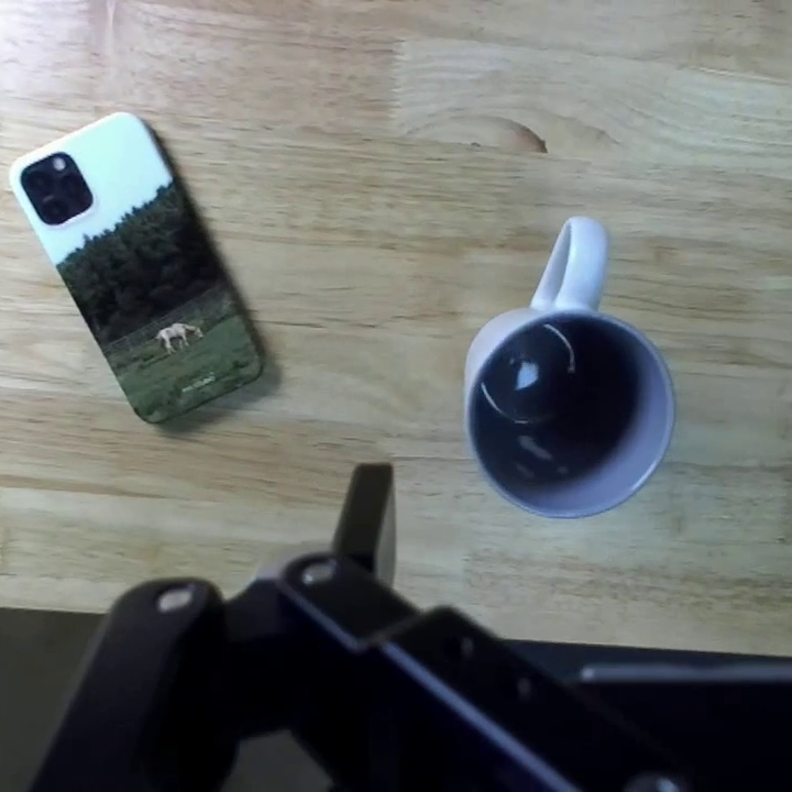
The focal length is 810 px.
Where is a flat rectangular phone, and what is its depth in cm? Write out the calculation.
Position in the image: (141, 270)
Edges: (68, 134), (216, 400)
Size in the image = sqrt((216 - 68)^2 + (400 - 134)^2) = 304 px
Actual size ≈ 15.0 cm
Distance from the camera = focal length * actual size / size in the image = 810 * 15.0 / 304 = 40.0 cm
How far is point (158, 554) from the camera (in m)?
0.453
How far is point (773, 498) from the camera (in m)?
0.467
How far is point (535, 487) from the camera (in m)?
0.346
